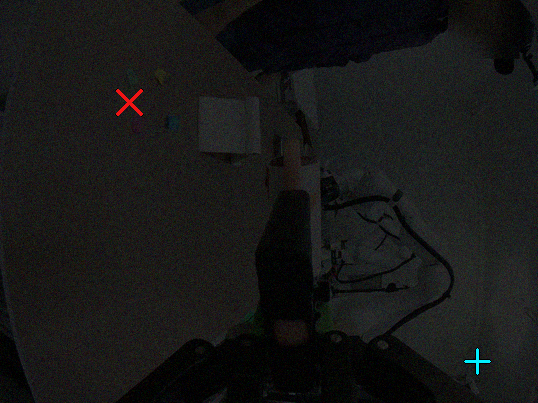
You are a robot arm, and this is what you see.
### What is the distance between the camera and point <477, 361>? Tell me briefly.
Looks like 306.5 centimetres.

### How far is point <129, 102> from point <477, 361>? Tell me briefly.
approx 463.5 centimetres

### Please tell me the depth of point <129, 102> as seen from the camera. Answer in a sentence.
It's roughly 34.6 centimetres from the lens.

